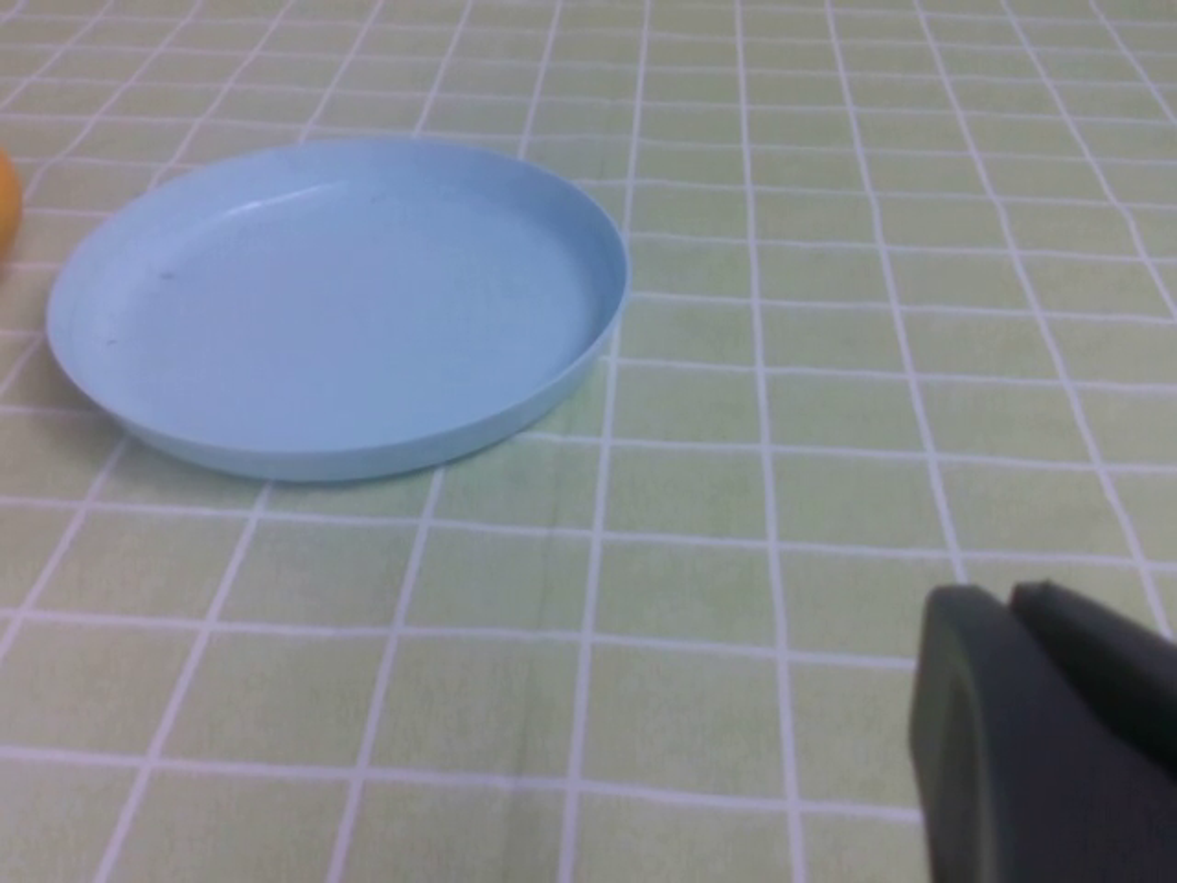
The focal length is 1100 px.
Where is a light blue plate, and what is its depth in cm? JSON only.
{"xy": [330, 293], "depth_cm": 38.0}
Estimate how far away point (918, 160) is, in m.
0.460
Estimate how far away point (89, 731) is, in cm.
25.7
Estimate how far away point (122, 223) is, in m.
0.384
